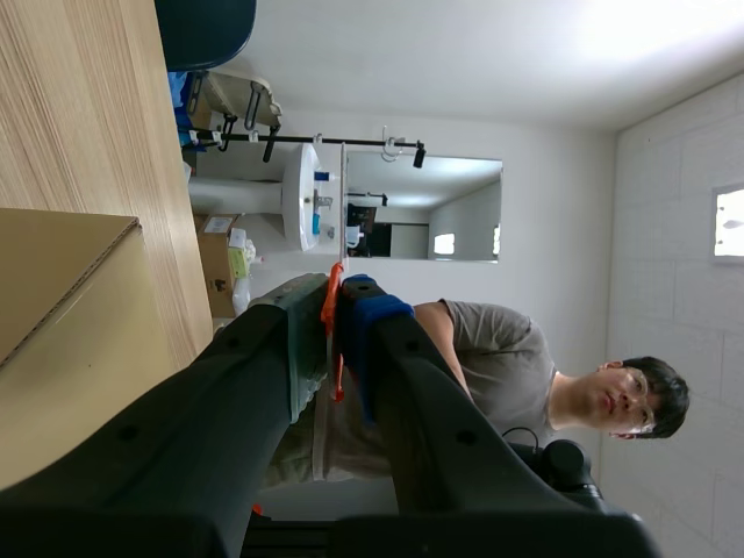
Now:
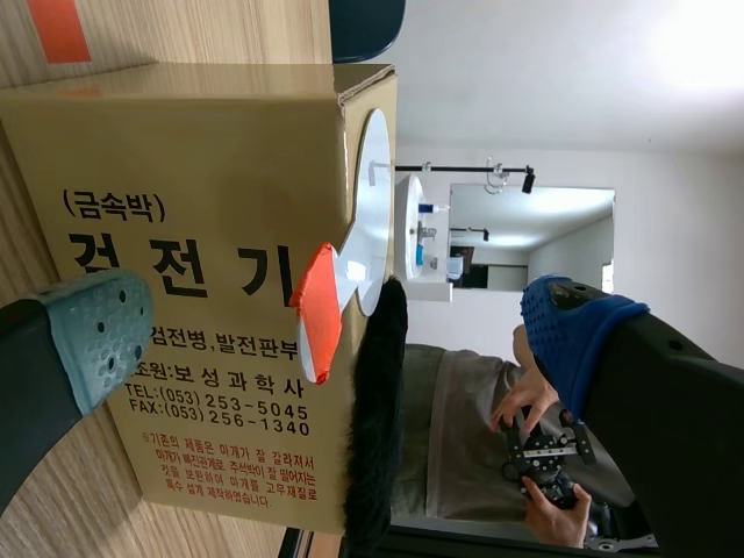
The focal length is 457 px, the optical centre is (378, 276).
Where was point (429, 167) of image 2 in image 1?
[320, 139]
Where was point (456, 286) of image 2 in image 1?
[353, 255]
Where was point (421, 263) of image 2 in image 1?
[318, 232]
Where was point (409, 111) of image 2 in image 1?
[300, 75]
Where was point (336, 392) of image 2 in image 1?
out of view
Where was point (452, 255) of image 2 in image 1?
[350, 222]
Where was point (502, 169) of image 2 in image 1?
[394, 143]
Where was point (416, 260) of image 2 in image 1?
[313, 230]
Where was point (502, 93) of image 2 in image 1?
[394, 62]
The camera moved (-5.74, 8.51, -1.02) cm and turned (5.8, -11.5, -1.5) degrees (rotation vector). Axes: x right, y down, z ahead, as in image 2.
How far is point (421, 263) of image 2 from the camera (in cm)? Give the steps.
Same point in image 1: (318, 232)
Lens distortion: small
Without the rotation = (318, 232) rotated by (-5.8, 11.5, 1.5) degrees = (411, 278)
Shift in y = 278 - 263 = 15 px
Pixels from centre = 278 - 276 = 2 px
Depth = (focal length × move down - pixels from centre × move ahead) / shift = (457 × 8.51 - 2 × (-1.02)) / 15 = (3889.07 - (-2.04)) / 15 = 3891.11 / 15 = 259.4 cm
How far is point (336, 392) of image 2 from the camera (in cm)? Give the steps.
Same point in image 1: out of view, so can't triangulate
Depth ≈ 15.6 cm
